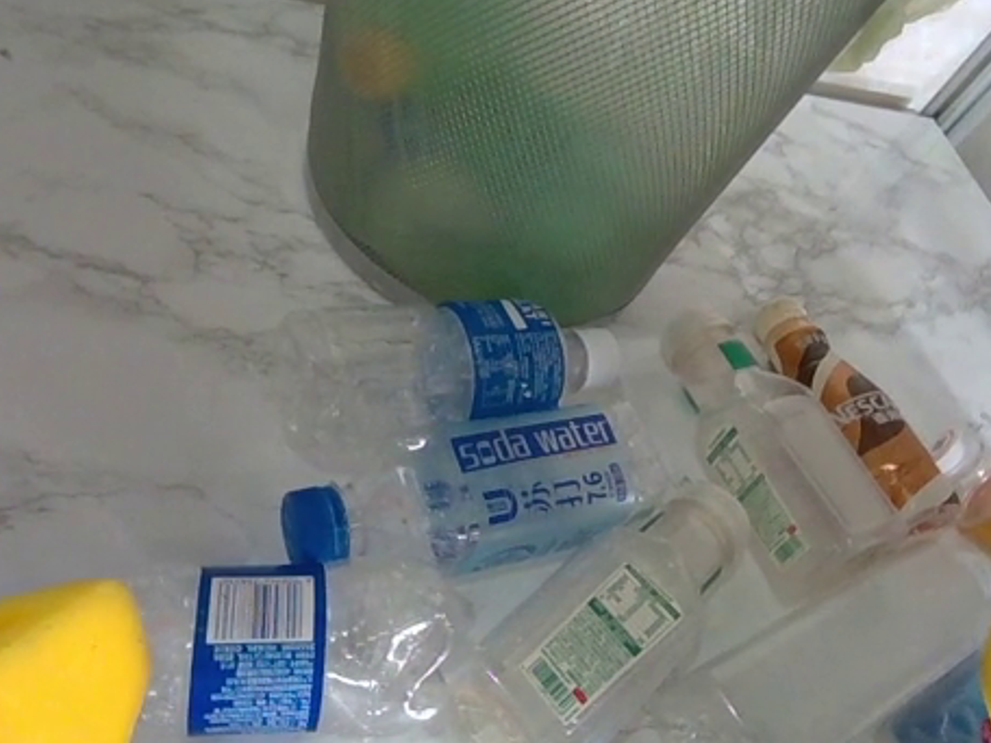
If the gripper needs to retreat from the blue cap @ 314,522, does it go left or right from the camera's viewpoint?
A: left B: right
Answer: B
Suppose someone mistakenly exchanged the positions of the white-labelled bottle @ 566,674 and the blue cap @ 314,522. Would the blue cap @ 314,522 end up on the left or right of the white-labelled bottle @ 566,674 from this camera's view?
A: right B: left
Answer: A
